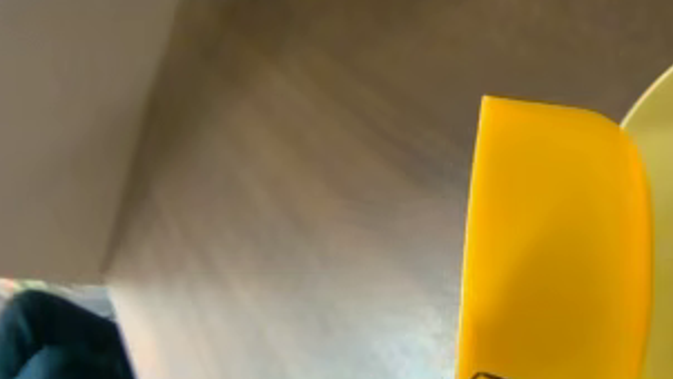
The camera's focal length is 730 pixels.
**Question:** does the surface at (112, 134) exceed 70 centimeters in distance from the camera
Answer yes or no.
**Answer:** yes

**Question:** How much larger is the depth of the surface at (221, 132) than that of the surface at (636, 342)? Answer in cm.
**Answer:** 59.8 centimeters

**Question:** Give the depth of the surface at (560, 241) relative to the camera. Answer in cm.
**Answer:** 10.5 centimeters

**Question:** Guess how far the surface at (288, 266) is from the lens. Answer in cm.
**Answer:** 54.9 centimeters

